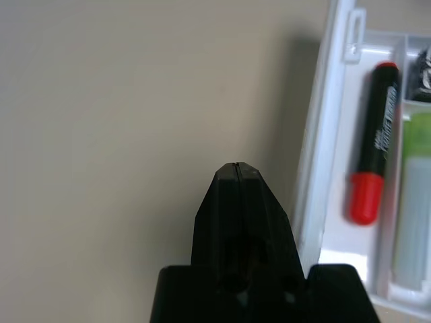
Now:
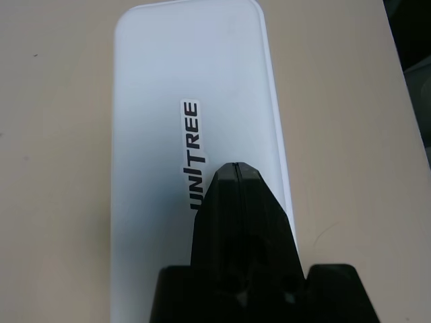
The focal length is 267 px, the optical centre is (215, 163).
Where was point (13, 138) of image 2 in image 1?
[240, 100]
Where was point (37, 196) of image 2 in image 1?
[251, 143]
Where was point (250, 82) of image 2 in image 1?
out of view
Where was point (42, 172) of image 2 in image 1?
[257, 128]
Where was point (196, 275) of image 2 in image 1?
on the gripper
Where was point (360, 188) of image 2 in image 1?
out of view
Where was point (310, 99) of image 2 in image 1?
out of view
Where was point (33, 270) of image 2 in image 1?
hidden
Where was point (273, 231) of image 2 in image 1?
on the gripper
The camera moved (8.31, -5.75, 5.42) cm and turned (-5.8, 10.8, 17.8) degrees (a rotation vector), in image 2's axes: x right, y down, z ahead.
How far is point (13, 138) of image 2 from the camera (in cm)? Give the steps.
Same point in image 1: (240, 100)
Lens distortion: small
With the camera's turn undone = (240, 100) rotated by (5.8, -10.8, -17.8) degrees = (165, 74)
Disparity in x = 165 - 13 = 152 px
Pixels from centre = 165 - 215 = -50 px
Depth = (focal length × move right - pixels from centre × move ahead) / disparity = (267 × 8.31 - (-50) × 5.42) / 152 = (2218.77 - (-271)) / 152 = 2489.77 / 152 = 16.4 cm
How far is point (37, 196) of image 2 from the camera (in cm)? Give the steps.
Same point in image 1: (251, 143)
Lens distortion: small
With the camera's turn undone = (251, 143) rotated by (5.8, -10.8, -17.8) degrees = (189, 114)
Disparity in x = 189 - 37 = 152 px
Pixels from centre = 189 - 215 = -26 px
Depth = (focal length × move right - pixels from centre × move ahead) / disparity = (267 × 8.31 - (-26) × 5.42) / 152 = (2218.77 - (-140.92)) / 152 = 2359.69 / 152 = 15.5 cm
